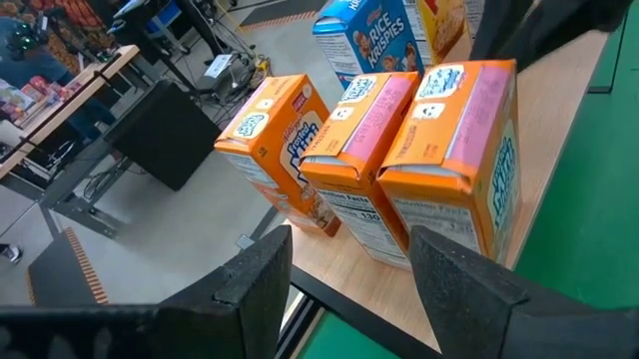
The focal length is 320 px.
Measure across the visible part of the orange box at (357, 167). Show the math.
True size: about 9.9 cm
Edges: (354, 236), (362, 75)
Size in pixels = sqrt((362 - 354)^2 + (236 - 75)^2) = 161 px
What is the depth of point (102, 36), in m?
2.608
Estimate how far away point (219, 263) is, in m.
1.760
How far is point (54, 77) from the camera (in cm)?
233.9
